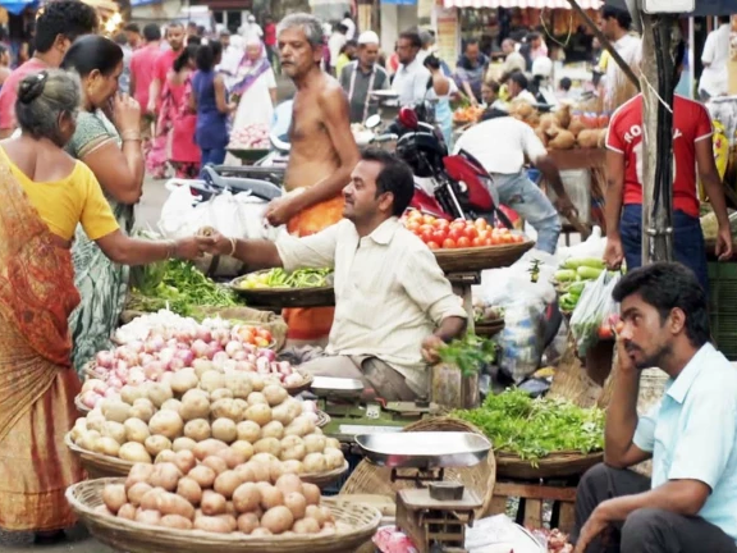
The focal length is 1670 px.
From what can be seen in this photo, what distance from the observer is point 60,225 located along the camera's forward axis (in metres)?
6.34

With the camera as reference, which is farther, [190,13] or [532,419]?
[190,13]

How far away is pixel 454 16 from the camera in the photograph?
2943 cm

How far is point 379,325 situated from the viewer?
274 inches

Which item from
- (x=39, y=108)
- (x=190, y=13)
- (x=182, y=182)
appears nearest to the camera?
(x=39, y=108)

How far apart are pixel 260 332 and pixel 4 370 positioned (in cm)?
130

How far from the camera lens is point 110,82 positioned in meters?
7.27

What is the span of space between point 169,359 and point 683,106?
3363 mm

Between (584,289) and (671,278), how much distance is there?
3.70 meters

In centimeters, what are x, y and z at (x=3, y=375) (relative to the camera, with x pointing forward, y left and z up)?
(637, 138, -38)

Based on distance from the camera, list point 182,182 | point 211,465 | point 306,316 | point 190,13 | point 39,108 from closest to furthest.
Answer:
point 211,465 → point 39,108 → point 306,316 → point 182,182 → point 190,13

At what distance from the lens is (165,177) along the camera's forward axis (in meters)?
22.5

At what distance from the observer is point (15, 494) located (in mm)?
6417

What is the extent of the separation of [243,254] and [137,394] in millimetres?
2087

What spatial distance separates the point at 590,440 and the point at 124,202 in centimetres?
244

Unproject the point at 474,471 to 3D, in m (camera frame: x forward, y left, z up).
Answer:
(6.14, -0.39, -0.72)

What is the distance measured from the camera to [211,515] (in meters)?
4.59

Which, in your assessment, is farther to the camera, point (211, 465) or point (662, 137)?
point (662, 137)

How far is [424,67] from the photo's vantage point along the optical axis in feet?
59.6

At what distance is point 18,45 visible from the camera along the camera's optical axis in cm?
3500

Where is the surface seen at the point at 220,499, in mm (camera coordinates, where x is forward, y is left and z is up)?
(4597, 406, -613)

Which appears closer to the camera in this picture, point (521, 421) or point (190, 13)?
point (521, 421)

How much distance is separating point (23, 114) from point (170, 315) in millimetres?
1436
